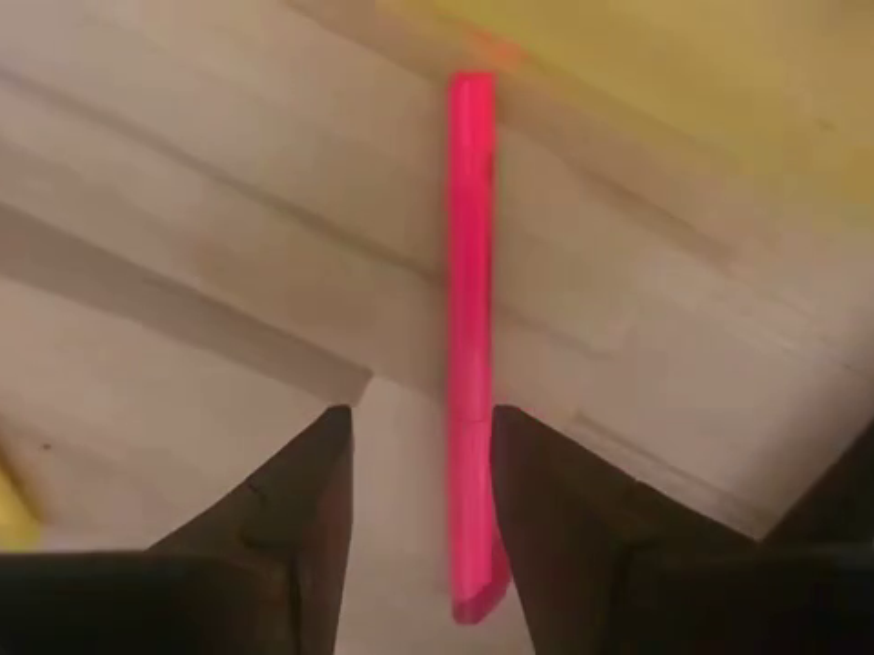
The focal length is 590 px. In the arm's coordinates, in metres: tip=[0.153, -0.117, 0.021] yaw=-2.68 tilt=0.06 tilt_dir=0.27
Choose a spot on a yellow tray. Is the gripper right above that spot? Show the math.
Yellow tray: at (798, 88)
Spot straight below the gripper: (421, 356)
Offset right in the image ≈ 0.076 m
Offset up in the image ≈ 0.061 m
Image right, in the arm's axes = (cos(yaw), sin(yaw)) = (cos(-2.68), sin(-2.68)) = (-0.895, -0.445)
Image up, in the arm's axes = (-sin(yaw), cos(yaw)) = (0.445, -0.895)
Move = offset right × image right + offset up × image up = 0.076 × (-0.895, -0.445) + 0.061 × (0.445, -0.895) = (-0.041, -0.088) m
Goal = tip + move = (0.153, -0.117) + (-0.041, -0.088) = (0.112, -0.205) m
Length of the move = √((-0.041)² + (-0.088)²) = 0.097 m
Lined up (within 0.02 m)? 0.097 ≥ 0.02, so no
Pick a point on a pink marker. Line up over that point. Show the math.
Pink marker: at (477, 563)
Spot straight below the gripper: (421, 356)
Offset right in the image ≈ 0.017 m
Offset up in the image ≈ -0.055 m
Image right, in the arm's axes = (cos(yaw), sin(yaw)) = (cos(-2.68), sin(-2.68)) = (-0.895, -0.445)
Image up, in the arm's axes = (-sin(yaw), cos(yaw)) = (0.445, -0.895)
Move = offset right × image right + offset up × image up = 0.017 × (-0.895, -0.445) + (-0.055) × (0.445, -0.895) = (-0.040, 0.042) m
Goal = tip + move = (0.153, -0.117) + (-0.040, 0.042) = (0.113, -0.075) m
Length of the move = √((-0.040)² + 0.042²) = 0.058 m
Already lined up (within 0.02 m)? 0.058 ≥ 0.02, so no
